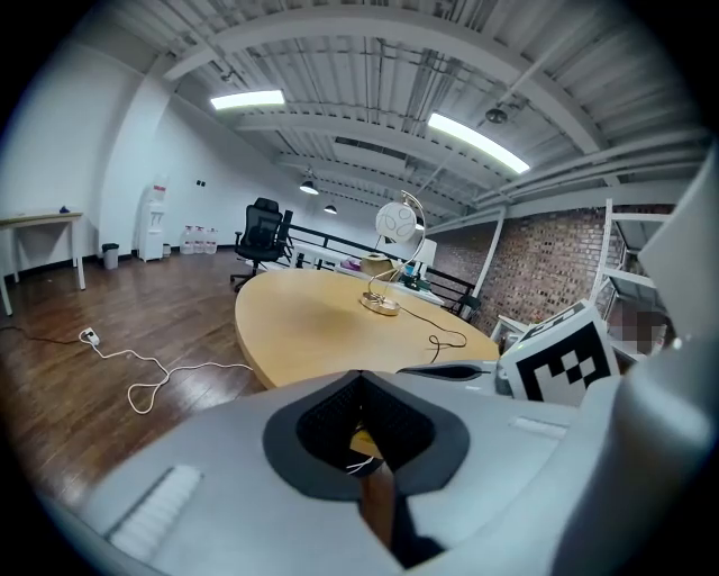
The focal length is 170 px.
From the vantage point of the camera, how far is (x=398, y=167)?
281.7 cm

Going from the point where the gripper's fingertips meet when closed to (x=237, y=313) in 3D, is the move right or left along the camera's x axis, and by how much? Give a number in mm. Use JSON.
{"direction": "left", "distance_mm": 250}

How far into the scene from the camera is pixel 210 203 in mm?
2612

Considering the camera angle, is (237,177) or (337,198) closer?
(237,177)

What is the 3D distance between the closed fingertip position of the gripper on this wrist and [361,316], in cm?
38.2

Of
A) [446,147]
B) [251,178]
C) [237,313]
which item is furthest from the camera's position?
[251,178]

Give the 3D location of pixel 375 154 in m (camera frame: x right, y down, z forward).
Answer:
(0.290, -2.419, 2.629)

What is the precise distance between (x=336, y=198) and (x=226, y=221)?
315.1 centimetres

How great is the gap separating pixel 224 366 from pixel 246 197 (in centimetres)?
431.3

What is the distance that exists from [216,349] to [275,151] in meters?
5.20

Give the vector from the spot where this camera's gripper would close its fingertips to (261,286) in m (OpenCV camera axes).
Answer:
(-0.300, -0.056, 0.351)

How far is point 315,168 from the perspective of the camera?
156.60 inches

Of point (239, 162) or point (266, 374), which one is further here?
point (239, 162)

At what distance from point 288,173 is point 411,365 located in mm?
6296

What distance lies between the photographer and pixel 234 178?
290.1cm

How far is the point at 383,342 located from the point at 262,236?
2.38 metres

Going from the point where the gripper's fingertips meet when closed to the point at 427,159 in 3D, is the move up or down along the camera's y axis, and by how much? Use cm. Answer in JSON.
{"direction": "up", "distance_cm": 210.4}

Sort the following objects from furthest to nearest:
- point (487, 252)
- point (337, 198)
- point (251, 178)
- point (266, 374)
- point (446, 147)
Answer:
1. point (337, 198)
2. point (251, 178)
3. point (487, 252)
4. point (446, 147)
5. point (266, 374)

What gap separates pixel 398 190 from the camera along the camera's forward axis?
3.96 meters

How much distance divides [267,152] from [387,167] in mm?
3221

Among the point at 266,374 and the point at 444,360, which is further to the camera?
the point at 444,360

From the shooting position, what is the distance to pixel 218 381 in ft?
2.49

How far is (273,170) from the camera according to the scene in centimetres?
398.8

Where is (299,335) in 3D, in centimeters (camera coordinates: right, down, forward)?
(-11.4, 9.2, 30.4)

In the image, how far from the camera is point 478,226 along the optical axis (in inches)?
128.25

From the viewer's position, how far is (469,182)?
2.75 metres

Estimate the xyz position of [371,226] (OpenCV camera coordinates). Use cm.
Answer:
(34.4, -182.7, 494.0)
